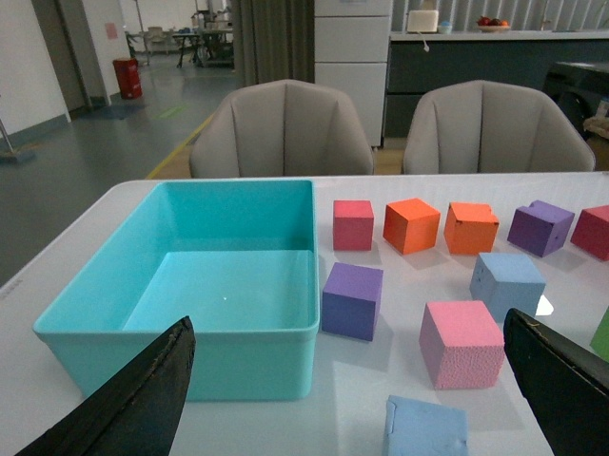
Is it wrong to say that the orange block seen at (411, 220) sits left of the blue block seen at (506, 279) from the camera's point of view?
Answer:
no
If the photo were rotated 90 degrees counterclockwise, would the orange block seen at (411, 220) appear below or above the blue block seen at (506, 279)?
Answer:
below
